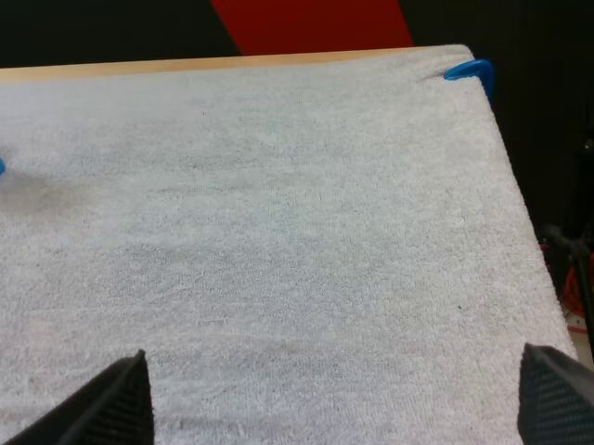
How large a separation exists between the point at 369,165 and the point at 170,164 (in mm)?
195

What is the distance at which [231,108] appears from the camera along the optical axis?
625 mm

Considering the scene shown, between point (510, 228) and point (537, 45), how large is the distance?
2.180 feet

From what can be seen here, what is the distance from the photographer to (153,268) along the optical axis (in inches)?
17.95

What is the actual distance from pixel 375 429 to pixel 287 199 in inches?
8.94

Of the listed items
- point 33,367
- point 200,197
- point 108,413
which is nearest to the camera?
point 108,413

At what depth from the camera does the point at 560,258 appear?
1.048m

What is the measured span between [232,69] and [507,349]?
0.475 m

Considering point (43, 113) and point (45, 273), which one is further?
point (43, 113)

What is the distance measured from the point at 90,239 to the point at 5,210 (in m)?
0.103

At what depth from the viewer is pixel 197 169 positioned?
1.798ft

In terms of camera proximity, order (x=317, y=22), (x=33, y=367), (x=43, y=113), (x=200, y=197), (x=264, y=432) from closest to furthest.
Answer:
1. (x=264, y=432)
2. (x=33, y=367)
3. (x=200, y=197)
4. (x=43, y=113)
5. (x=317, y=22)

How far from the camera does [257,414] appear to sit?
35.6cm

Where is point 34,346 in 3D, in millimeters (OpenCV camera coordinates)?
(-193, 83, 409)

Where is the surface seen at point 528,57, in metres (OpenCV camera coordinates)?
(0.395, -0.306, 1.002)

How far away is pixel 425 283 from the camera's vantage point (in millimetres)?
421

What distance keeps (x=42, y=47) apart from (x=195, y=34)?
29.5 centimetres

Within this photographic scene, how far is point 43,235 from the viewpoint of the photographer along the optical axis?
1.628ft

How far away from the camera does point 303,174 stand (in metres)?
0.528

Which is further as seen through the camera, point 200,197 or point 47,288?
point 200,197

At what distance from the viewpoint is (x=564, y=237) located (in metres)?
1.008

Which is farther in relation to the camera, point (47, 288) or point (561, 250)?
point (561, 250)

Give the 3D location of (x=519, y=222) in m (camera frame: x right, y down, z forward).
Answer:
(0.174, -0.007, 0.459)
